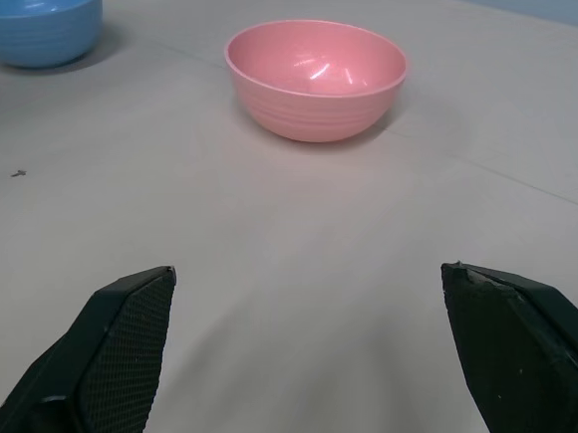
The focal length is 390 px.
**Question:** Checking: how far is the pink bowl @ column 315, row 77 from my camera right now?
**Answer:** Somewhere near 13.1 inches.

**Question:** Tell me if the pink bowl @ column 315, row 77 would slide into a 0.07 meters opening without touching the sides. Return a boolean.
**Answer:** false

